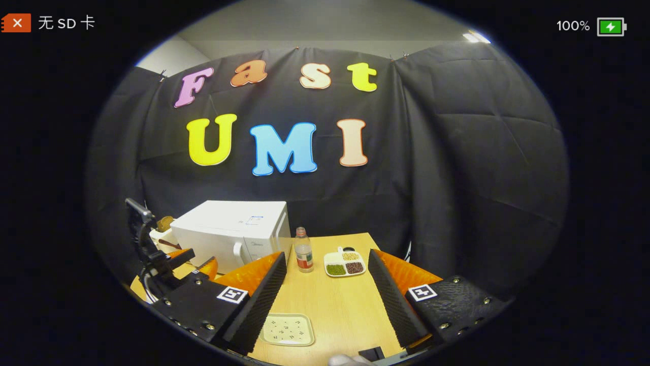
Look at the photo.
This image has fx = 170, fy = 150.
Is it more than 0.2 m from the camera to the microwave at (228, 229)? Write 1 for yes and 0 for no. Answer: 1
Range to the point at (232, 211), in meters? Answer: About 0.552 m
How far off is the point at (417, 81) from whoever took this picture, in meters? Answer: About 0.637 m
